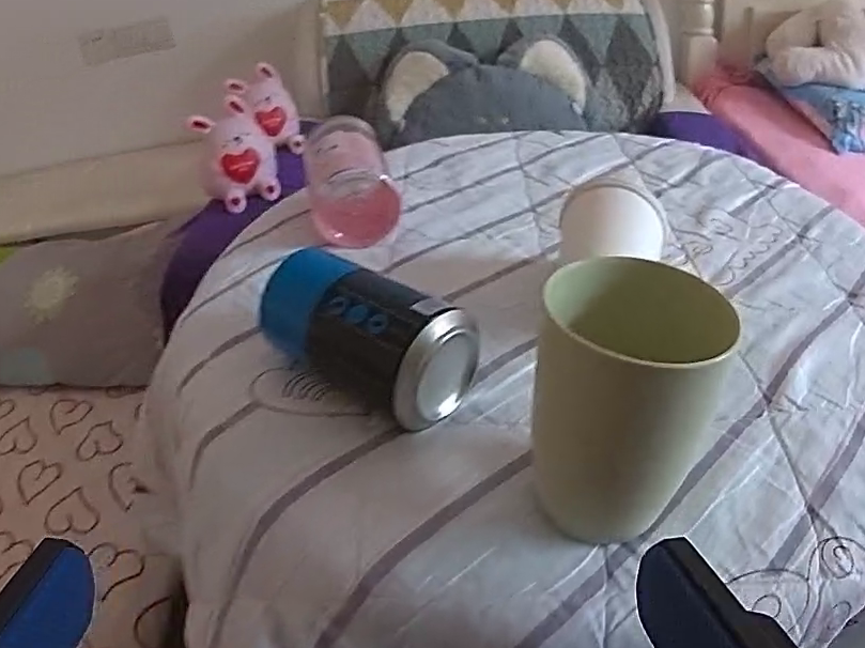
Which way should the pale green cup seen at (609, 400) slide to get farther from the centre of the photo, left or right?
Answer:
Right
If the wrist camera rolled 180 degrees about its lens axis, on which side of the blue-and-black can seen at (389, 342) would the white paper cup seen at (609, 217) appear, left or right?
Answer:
Left
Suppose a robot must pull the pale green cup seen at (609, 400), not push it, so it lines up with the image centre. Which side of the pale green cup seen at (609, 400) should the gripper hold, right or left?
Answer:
Left
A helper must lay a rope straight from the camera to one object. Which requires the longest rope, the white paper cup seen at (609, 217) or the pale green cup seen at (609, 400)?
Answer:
The white paper cup
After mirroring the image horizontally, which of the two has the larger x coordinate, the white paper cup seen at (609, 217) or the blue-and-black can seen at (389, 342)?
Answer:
The blue-and-black can
